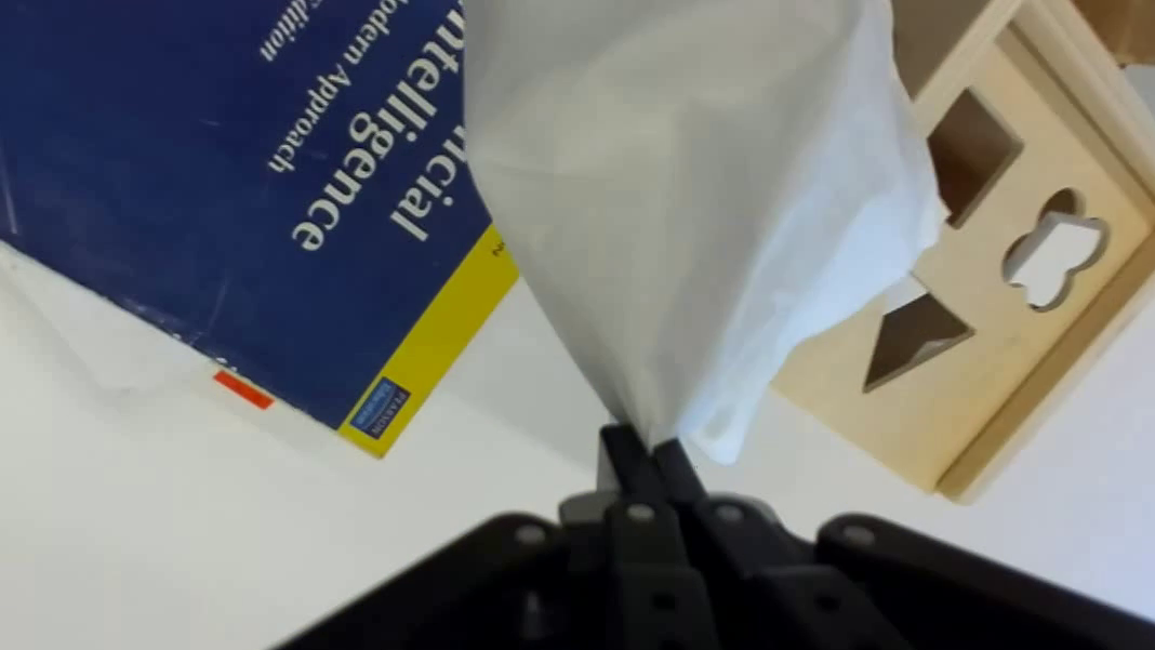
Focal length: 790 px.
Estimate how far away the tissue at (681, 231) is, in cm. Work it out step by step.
Actual span ≈ 8.8 cm
Edges: (500, 231), (938, 231)
Span in the image = 938 - 500 = 438 px
Depth = focal length × actual span / span in the image = 790 × 8.8 / 438 = 15.9 cm
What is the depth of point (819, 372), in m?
0.28
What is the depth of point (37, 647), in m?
0.38
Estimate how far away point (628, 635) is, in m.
0.09
